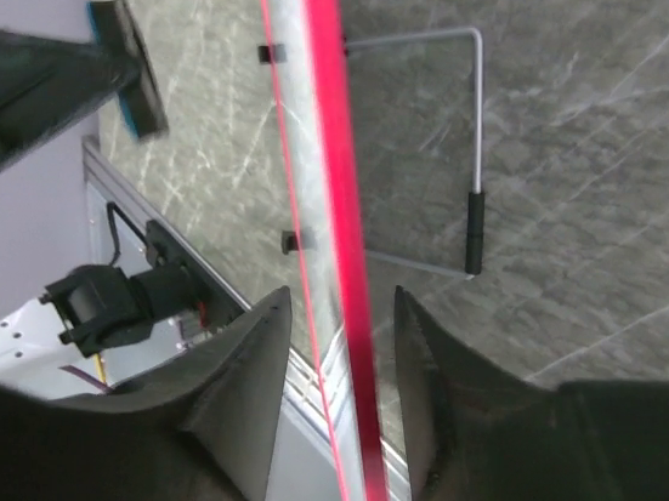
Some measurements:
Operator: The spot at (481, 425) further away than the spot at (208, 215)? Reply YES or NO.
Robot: NO
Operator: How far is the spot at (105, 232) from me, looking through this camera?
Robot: 75.8 cm
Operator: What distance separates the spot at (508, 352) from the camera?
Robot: 30.9 cm
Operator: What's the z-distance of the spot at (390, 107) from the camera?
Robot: 31.6 cm
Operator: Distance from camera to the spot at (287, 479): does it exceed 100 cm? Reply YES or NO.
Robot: NO
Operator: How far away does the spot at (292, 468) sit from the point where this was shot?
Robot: 56.0 cm
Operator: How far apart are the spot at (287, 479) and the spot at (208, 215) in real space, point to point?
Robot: 32.6 cm
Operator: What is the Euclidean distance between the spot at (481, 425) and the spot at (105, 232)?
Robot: 80.6 cm
